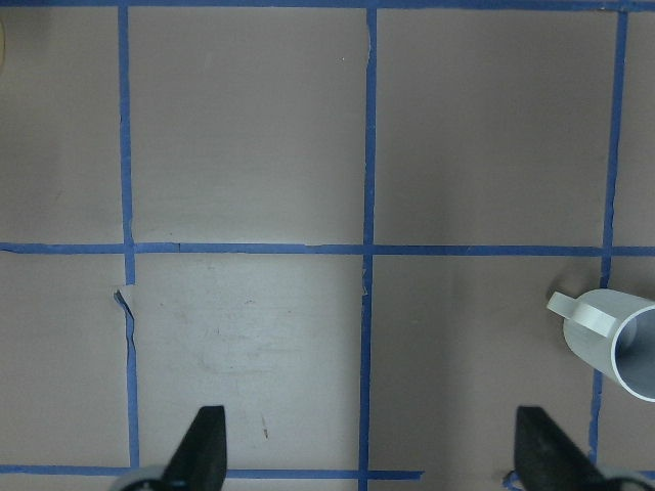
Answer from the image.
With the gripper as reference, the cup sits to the right.
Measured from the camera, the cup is 39.8 cm away.
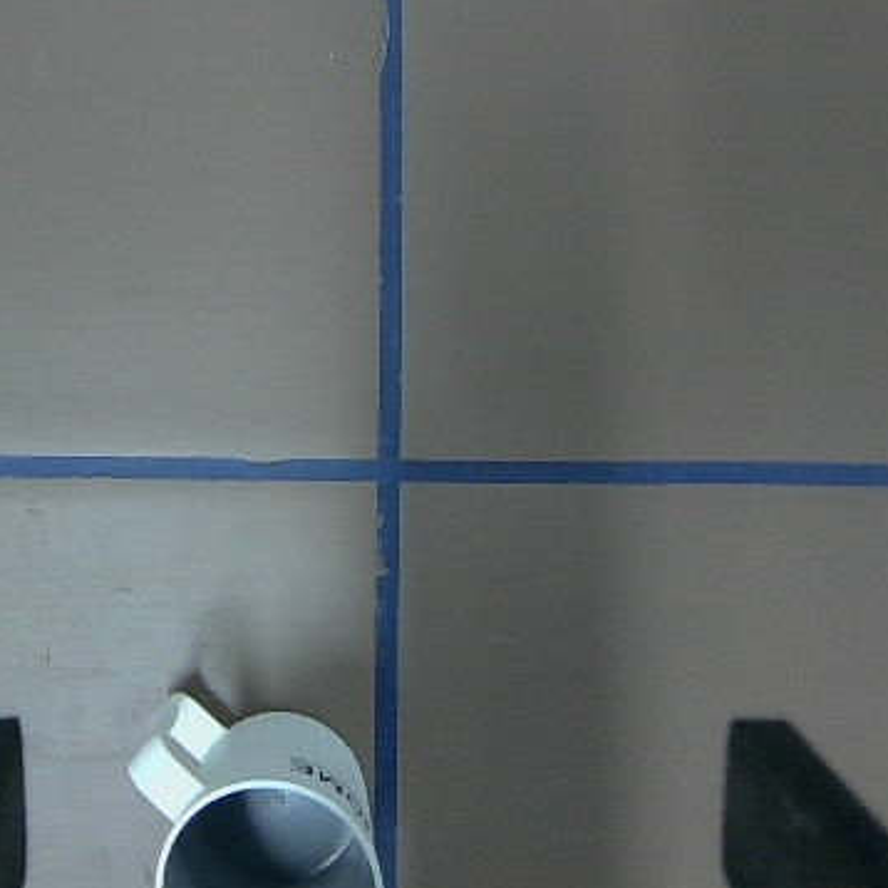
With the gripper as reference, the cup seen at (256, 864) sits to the left.
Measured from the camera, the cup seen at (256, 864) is 51.2 cm away.
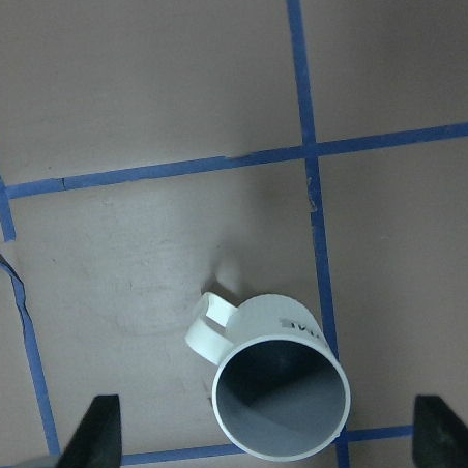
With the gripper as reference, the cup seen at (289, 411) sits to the right.
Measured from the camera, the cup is 34.8 cm away.
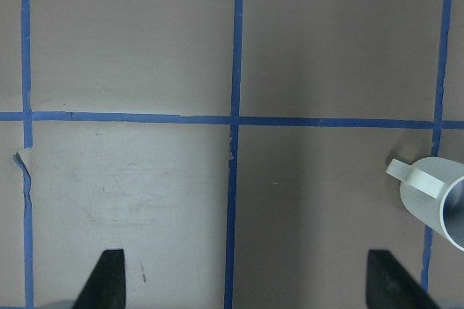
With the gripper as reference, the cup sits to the right.
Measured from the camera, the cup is 39.5 cm away.
